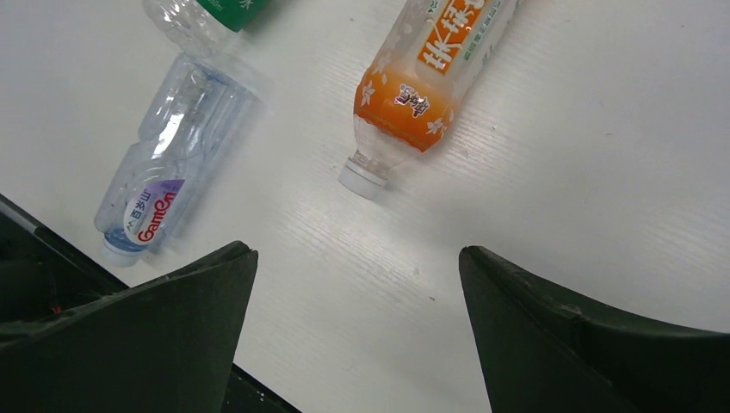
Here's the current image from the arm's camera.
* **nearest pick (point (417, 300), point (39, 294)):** point (417, 300)
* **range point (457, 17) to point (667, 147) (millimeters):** 160
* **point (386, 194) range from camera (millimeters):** 283
